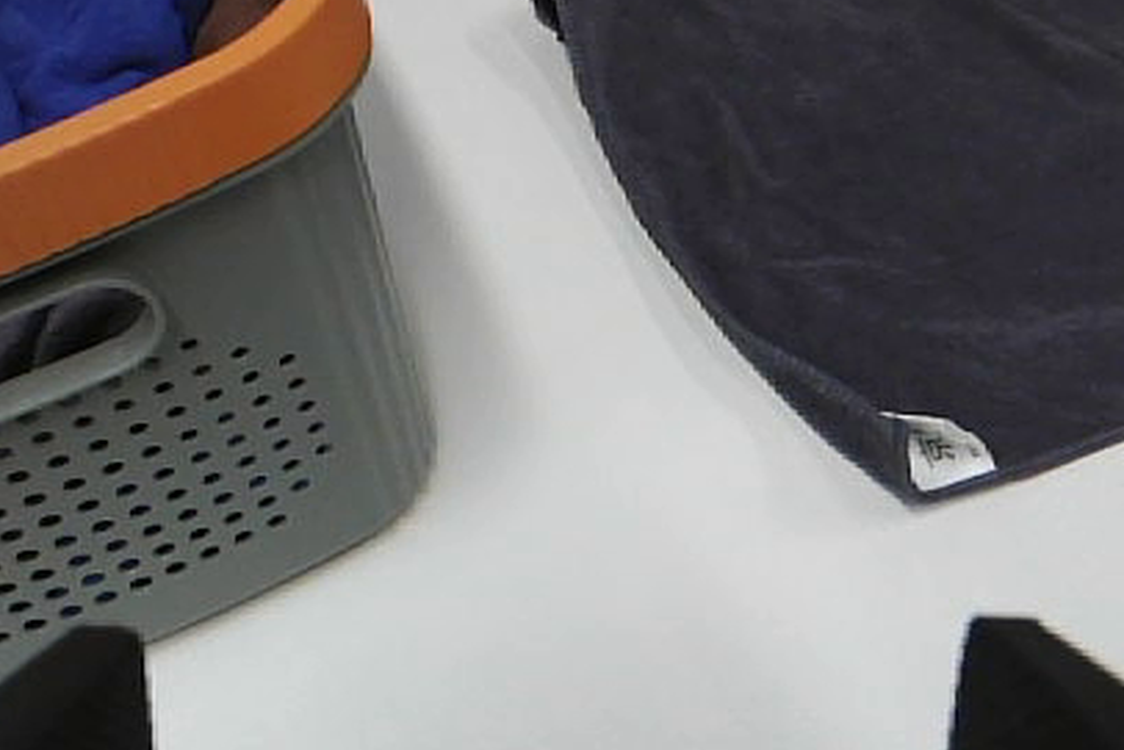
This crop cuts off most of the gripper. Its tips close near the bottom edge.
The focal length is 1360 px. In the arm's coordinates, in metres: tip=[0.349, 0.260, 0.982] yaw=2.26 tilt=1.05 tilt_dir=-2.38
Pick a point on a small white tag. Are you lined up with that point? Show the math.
Small white tag: at (948, 455)
Going straight down, the gripper lands: below the image
Offset right in the image: about 0.100 m
Offset up in the image: about 0.195 m
Image right, in the arm's axes = (cos(yaw), sin(yaw)) = (cos(2.26), sin(2.26)) = (-0.636, 0.772)
Image up, in the arm's axes = (-sin(yaw), cos(yaw)) = (-0.772, -0.636)
Move = offset right * image right + offset up * image up = 0.100 * (-0.636, 0.772) + 0.195 * (-0.772, -0.636) = (-0.214, -0.047) m
Goal = tip + move = (0.349, 0.260) + (-0.214, -0.047) = (0.135, 0.213) m
Length of the move = sqrt((-0.214)^2 + (-0.047)^2) = 0.219 m
Lined up (within 0.02 m)? 0.219 >= 0.02, so no
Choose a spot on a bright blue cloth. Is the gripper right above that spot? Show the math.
Bright blue cloth: at (87, 4)
Going straight down, the gripper lands: below the image
Offset right in the image: about -0.187 m
Offset up in the image: about 0.368 m
Image right, in the arm's axes = (cos(yaw), sin(yaw)) = (cos(2.26), sin(2.26)) = (-0.636, 0.772)
Image up, in the arm's axes = (-sin(yaw), cos(yaw)) = (-0.772, -0.636)
Move = offset right * image right + offset up * image up = -0.187 * (-0.636, 0.772) + 0.368 * (-0.772, -0.636) = (-0.165, -0.378) m
Goal = tip + move = (0.349, 0.260) + (-0.165, -0.378) = (0.184, -0.118) m
Length of the move = sqrt((-0.165)^2 + (-0.378)^2) = 0.412 m
Lined up (within 0.02 m)? 0.412 >= 0.02, so no
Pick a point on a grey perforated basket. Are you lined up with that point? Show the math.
Grey perforated basket: at (142, 482)
Going straight down, the gripper lands: below the image
Offset right in the image: about -0.125 m
Offset up in the image: about 0.152 m
Image right, in the arm's axes = (cos(yaw), sin(yaw)) = (cos(2.26), sin(2.26)) = (-0.636, 0.772)
Image up, in the arm's axes = (-sin(yaw), cos(yaw)) = (-0.772, -0.636)
Move = offset right * image right + offset up * image up = -0.125 * (-0.636, 0.772) + 0.152 * (-0.772, -0.636) = (-0.038, -0.193) m
Goal = tip + move = (0.349, 0.260) + (-0.038, -0.193) = (0.311, 0.067) m
Length of the move = sqrt((-0.038)^2 + (-0.193)^2) = 0.197 m
Lined up (within 0.02 m)? 0.197 >= 0.02, so no
